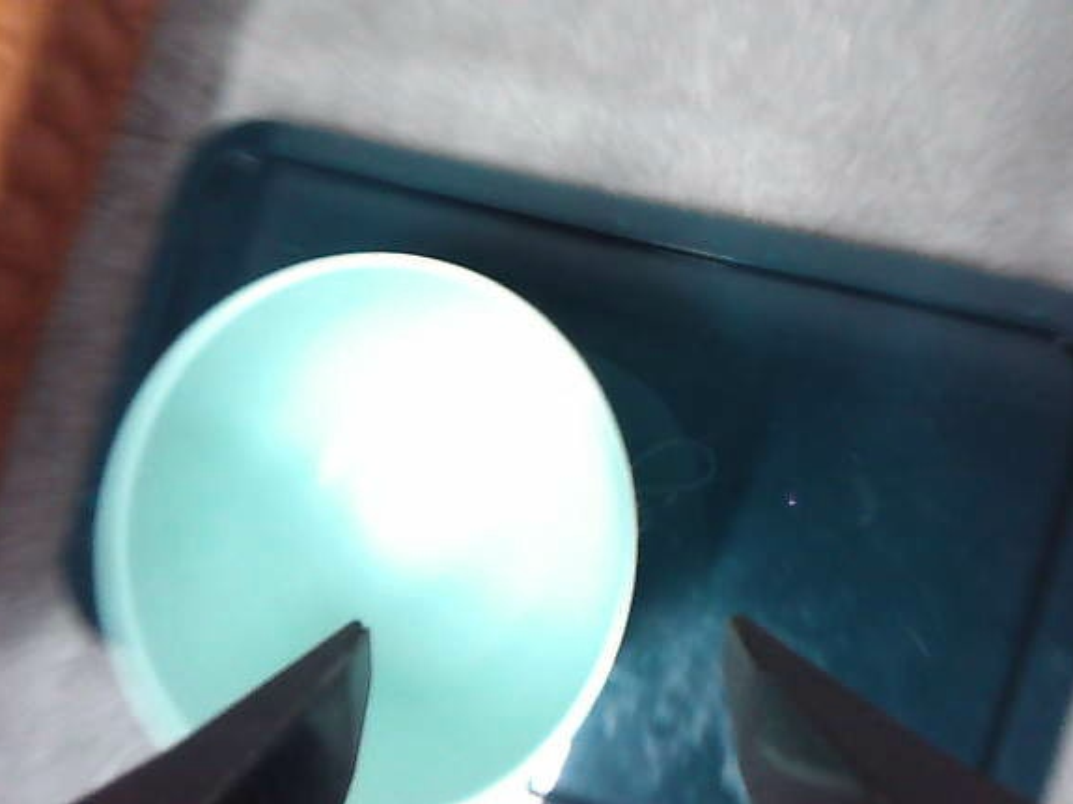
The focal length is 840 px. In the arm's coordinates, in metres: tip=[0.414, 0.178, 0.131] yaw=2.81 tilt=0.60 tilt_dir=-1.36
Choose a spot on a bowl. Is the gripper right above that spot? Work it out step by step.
Bowl: at (372, 541)
Where the gripper would land: (616, 626)
Error right in the picture ≈ -0.080 m
Error up in the picture ≈ 0.016 m
Picture right, in the arm's axes = (cos(yaw), sin(yaw)) = (cos(2.81), sin(2.81)) = (-0.946, 0.326)
Picture up, in the arm's axes = (-sin(yaw), cos(yaw)) = (-0.326, -0.946)
Move = error right * picture right + error up * picture up = -0.080 * (-0.946, 0.326) + 0.016 * (-0.326, -0.946) = (0.070, -0.041) m
Target = tip + move = (0.414, 0.178) + (0.070, -0.041) = (0.484, 0.137) m
Distance to move = sqrt(0.070^2 + (-0.041)^2) = 0.081 m
Lined up (within 0.02 m)? 0.081 >= 0.02, so no
